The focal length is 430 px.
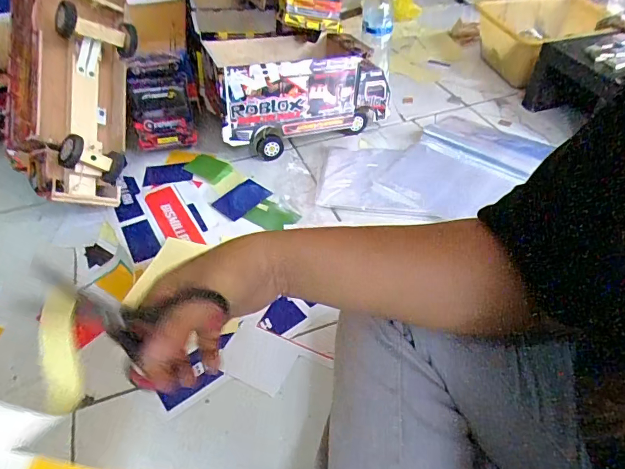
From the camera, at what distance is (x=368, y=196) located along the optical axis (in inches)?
28.59

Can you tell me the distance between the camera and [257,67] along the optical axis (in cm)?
65.6

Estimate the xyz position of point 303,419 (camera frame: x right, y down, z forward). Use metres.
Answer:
(-0.010, 0.207, 0.481)

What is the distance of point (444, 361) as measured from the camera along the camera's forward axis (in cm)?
34.5

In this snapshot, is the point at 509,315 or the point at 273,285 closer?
the point at 273,285

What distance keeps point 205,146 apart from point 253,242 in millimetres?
550

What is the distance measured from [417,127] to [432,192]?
0.214m

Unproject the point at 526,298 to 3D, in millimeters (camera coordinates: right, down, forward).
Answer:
(162, 49, 325)

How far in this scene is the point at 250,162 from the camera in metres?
0.800

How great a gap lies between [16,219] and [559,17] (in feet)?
4.463

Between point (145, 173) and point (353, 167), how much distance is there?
1.268 ft

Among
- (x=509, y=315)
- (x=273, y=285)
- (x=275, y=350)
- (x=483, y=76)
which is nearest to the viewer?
(x=273, y=285)

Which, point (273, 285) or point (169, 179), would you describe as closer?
point (273, 285)

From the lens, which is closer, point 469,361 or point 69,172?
point 469,361

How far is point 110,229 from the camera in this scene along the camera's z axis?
680mm

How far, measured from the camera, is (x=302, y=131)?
0.784 meters

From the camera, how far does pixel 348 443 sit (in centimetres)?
33.5

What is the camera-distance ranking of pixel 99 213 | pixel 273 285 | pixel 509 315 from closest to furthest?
pixel 273 285, pixel 509 315, pixel 99 213

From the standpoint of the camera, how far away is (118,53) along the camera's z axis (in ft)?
2.252

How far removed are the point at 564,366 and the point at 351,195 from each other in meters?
0.453

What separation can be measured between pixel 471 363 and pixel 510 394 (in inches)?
1.45

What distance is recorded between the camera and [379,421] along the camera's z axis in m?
0.329

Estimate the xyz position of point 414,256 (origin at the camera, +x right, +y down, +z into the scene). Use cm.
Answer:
(7.5, 1.6, 31.3)
